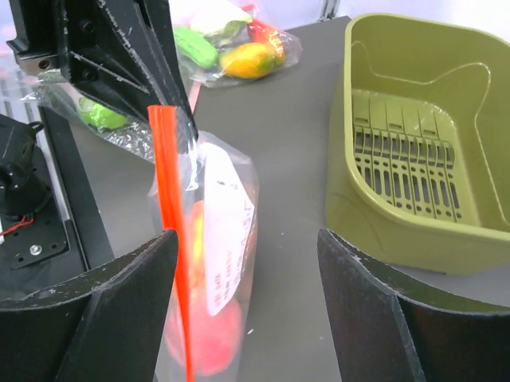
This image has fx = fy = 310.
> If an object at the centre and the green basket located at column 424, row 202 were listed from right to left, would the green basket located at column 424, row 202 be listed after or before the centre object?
Before
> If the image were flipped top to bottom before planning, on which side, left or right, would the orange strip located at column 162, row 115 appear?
Left
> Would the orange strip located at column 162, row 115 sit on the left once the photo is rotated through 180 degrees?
No
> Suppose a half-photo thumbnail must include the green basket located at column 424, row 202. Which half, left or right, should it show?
Right
